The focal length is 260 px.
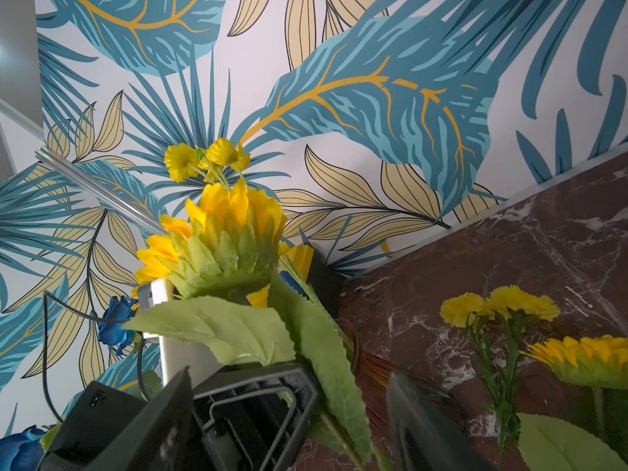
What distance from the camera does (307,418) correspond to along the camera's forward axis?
0.396 feet

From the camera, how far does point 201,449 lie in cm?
14.0

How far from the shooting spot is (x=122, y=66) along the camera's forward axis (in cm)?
53.5

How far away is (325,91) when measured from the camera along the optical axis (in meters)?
0.50

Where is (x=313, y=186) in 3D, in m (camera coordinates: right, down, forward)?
(-0.005, -0.113, 0.652)

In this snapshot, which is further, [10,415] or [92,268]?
[92,268]

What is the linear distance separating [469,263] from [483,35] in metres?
0.34

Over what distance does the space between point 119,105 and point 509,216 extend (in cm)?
87.6

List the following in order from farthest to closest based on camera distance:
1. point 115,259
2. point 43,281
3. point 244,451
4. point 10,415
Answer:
point 115,259, point 43,281, point 10,415, point 244,451

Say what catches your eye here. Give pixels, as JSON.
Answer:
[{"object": "raised sunflower", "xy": [226, 244]}, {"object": "fallen sunflower", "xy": [601, 359]}]

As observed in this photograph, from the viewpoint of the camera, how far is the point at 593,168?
1.502 ft

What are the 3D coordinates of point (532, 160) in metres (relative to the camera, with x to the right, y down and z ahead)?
(0.381, -0.124, 0.508)

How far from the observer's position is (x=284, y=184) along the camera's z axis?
2.182 ft

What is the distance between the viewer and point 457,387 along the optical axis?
1.402 feet

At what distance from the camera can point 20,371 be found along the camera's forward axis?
542 millimetres

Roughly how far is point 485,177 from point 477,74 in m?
0.18

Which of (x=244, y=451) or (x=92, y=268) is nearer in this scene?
(x=244, y=451)

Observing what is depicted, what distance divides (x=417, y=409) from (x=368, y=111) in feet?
1.68
